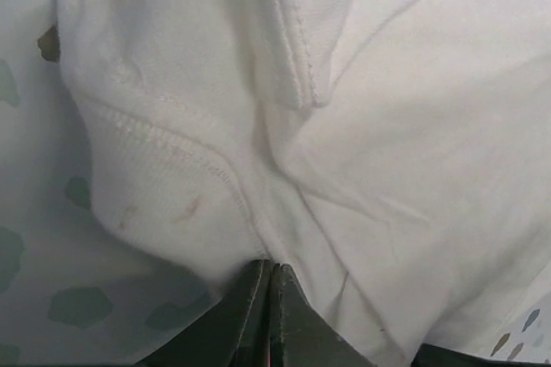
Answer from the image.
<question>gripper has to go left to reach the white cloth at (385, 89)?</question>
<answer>no</answer>
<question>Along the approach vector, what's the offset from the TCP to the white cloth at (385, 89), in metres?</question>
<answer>0.030 metres</answer>
